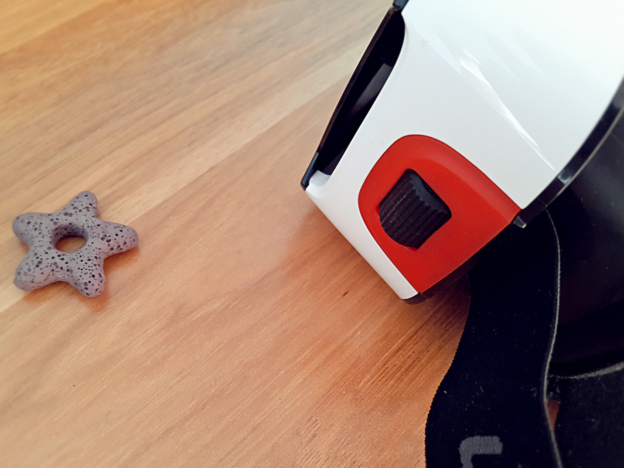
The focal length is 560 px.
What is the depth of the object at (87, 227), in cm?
20.2
